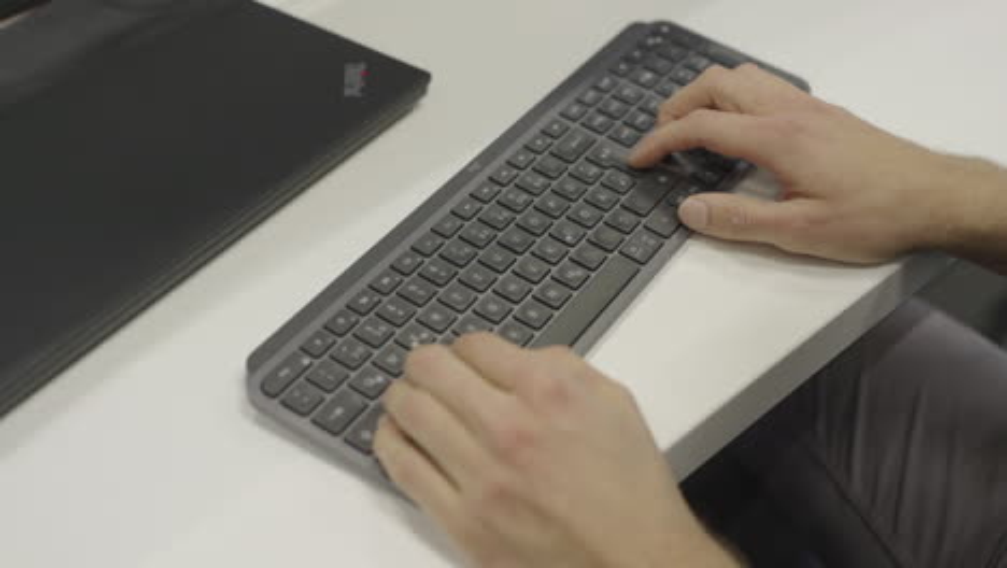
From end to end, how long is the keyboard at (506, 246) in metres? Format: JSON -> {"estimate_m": 0.408}
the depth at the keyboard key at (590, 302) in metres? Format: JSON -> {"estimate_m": 1.062}
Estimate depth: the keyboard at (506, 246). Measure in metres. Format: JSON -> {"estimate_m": 1.094}
